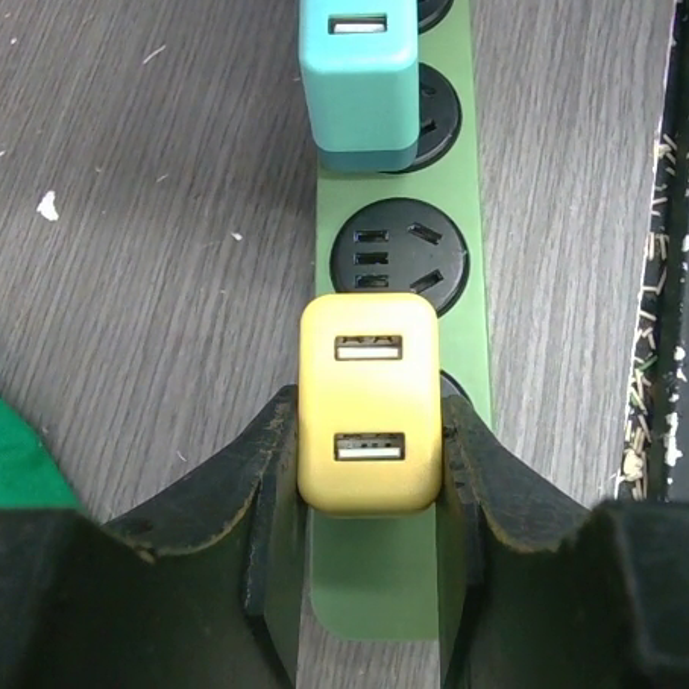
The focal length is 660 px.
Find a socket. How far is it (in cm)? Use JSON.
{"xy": [399, 252], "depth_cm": 17.1}
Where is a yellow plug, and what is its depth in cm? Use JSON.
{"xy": [368, 333], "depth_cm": 12.1}
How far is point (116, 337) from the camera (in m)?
0.199
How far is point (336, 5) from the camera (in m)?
0.140
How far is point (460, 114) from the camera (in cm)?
18.4
